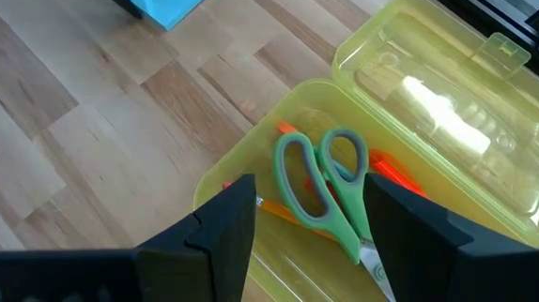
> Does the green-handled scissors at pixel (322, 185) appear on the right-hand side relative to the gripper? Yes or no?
Yes
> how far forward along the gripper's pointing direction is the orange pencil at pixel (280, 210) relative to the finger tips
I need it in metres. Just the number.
0.096
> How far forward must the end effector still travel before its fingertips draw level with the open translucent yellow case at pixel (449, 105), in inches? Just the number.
6.7
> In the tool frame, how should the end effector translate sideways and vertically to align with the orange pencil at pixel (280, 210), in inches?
0.6 left, 3.0 down
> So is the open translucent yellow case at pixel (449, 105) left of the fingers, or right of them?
right
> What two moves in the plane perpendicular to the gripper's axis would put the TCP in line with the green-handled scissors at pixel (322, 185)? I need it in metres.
0.014 right, 0.052 down
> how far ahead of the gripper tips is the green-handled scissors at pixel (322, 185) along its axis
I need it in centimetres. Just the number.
8.9
